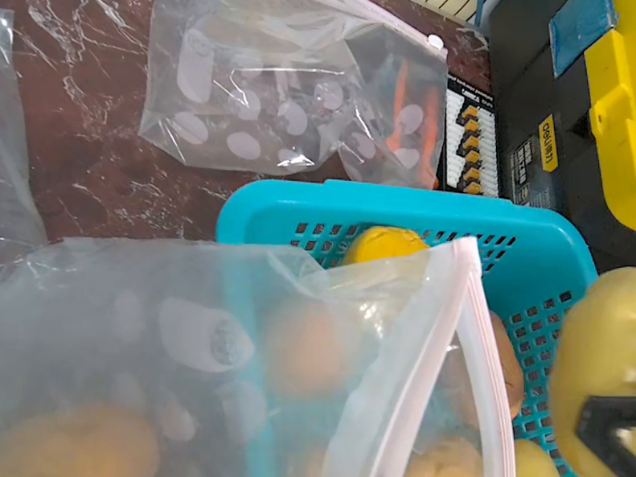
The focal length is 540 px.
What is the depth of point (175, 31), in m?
0.40
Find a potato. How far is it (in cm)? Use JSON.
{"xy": [629, 351], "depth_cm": 23.6}
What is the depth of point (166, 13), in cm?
40.5
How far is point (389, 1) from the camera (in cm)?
54.9
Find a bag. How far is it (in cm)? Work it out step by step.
Position in the image: (291, 72)
Edges: (150, 42), (445, 74)
Span in the image = √((445 - 150)² + (74 - 42)²) = 297 px
Actual span ≈ 25.6 cm
Distance = focal length · actual span / span in the image = 540 · 25.6 / 297 = 46.5 cm
